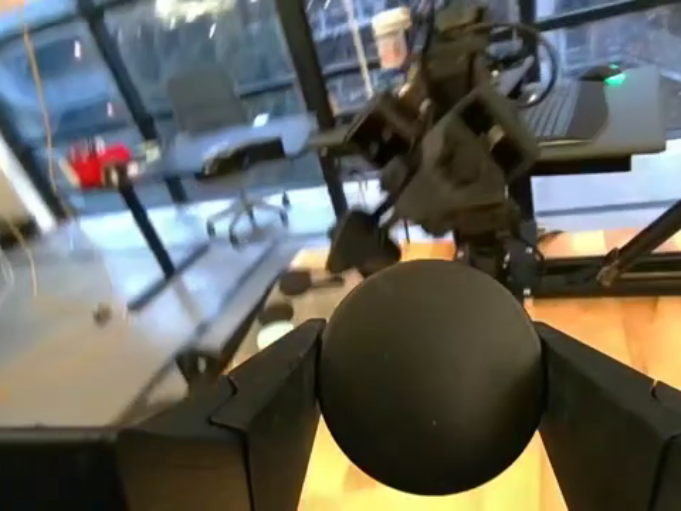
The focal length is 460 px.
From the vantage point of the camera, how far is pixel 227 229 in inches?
147.51

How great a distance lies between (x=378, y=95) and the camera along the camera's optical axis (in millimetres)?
349

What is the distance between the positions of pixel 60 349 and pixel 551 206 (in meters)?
3.006

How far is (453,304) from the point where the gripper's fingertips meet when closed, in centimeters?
2.2

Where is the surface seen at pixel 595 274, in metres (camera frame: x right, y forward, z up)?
(0.344, 0.591, -0.026)

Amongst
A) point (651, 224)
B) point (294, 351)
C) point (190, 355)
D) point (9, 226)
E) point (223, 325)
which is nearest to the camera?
point (294, 351)

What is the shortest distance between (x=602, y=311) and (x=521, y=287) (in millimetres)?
106

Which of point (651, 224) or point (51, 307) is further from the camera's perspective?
point (51, 307)

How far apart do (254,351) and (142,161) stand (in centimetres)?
238.0

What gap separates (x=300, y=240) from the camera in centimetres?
326.7

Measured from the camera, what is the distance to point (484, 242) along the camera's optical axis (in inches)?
23.53

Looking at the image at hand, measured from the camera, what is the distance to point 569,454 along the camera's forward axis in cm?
8.0

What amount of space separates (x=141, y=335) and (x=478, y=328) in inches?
113.53

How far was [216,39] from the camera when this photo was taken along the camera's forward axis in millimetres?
3422

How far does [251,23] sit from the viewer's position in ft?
10.880

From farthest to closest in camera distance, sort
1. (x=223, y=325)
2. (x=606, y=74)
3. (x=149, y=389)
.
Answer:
1. (x=223, y=325)
2. (x=149, y=389)
3. (x=606, y=74)

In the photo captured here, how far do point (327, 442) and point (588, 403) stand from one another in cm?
47.5

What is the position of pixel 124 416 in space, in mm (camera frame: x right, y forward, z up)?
(-953, 2105, -714)

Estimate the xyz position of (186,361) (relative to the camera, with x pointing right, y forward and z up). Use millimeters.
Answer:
(-222, 687, -154)

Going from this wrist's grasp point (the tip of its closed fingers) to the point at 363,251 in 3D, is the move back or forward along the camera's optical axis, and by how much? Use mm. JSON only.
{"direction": "forward", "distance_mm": 244}

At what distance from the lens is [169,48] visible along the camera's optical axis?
3.532 meters

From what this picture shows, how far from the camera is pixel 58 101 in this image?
13.009ft

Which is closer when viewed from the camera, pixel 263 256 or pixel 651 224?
pixel 651 224

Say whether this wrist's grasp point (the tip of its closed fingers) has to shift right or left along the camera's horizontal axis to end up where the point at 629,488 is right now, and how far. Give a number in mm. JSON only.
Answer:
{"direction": "right", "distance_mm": 22}

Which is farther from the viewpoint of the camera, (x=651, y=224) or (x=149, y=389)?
(x=149, y=389)

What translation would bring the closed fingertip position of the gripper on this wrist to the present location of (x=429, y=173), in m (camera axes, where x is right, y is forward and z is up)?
(0.036, 0.175, 0.071)

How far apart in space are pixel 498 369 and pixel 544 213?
9.179 feet
